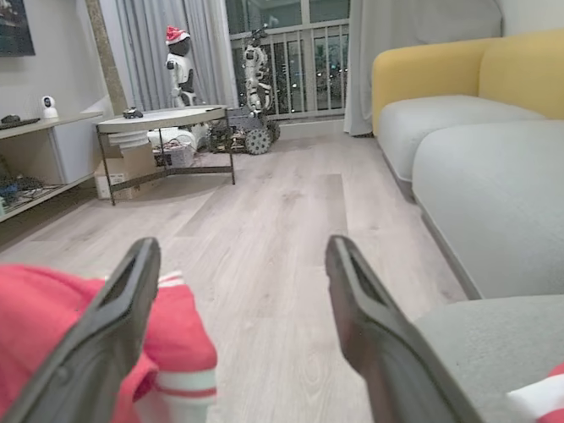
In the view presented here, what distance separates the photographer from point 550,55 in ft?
5.89

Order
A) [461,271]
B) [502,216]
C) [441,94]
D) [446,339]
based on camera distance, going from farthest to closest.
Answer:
[441,94]
[461,271]
[502,216]
[446,339]

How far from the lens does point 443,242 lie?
132.8 cm

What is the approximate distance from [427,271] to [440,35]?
2.53m

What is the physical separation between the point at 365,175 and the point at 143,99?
222.2 centimetres

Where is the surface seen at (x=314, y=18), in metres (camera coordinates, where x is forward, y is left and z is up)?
(3.760, -0.286, 1.740)

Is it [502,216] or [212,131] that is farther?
[212,131]

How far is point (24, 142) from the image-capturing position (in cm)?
209.2

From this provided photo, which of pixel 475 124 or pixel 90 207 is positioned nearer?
pixel 475 124

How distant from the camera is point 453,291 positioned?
1.22m

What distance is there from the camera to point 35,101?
7.715 ft

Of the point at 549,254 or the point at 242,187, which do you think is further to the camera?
the point at 242,187

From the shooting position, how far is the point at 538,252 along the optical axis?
29.53 inches

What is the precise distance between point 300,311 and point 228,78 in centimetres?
294.7

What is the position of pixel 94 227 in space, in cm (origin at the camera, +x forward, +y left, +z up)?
(198.9, 91.6, -8.6)

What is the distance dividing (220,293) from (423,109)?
1.41m

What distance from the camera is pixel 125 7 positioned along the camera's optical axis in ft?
11.07

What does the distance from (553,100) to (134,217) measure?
1.93 meters

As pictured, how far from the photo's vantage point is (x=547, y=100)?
1829 millimetres

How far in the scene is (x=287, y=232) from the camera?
1733 millimetres

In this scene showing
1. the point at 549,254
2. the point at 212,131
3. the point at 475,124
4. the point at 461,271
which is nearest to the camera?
the point at 549,254

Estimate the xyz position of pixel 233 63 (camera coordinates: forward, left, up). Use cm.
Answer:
(379.6, 44.7, 135.4)

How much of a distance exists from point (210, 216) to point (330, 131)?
7.027 feet
